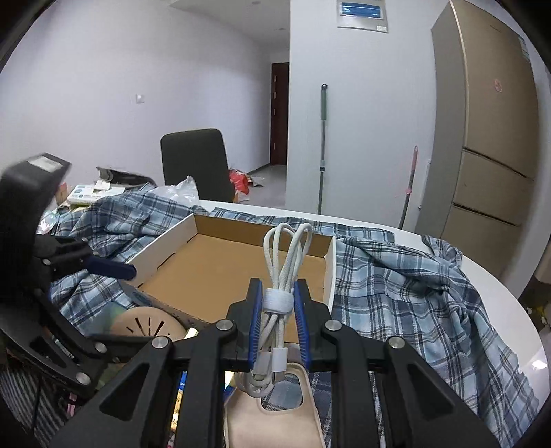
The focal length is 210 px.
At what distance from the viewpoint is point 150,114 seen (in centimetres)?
146.7

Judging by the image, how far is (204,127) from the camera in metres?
2.212

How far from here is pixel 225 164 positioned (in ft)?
3.689

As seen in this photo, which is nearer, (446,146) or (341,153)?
(446,146)

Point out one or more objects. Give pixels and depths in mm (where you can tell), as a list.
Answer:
- coiled white cable [281, 276]
- beige phone case [272, 424]
- cardboard box [220, 265]: 289 mm
- plaid cloth [406, 293]: 243 mm

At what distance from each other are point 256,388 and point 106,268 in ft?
0.557

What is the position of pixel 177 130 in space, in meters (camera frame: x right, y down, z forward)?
(-0.998, -1.028, 1.839)

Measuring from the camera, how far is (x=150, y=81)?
1.300m

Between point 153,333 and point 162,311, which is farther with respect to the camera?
point 162,311

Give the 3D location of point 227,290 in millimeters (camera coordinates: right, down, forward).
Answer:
(-58, 74, 248)

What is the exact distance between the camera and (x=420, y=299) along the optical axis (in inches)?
8.94

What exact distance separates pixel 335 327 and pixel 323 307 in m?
0.016

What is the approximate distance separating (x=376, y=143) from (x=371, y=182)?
25.0cm

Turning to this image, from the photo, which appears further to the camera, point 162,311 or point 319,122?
point 319,122

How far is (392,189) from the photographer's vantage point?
3.849ft

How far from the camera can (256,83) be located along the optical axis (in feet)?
9.675

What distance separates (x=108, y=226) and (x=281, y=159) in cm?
402.5

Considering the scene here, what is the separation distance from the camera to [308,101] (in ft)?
3.738
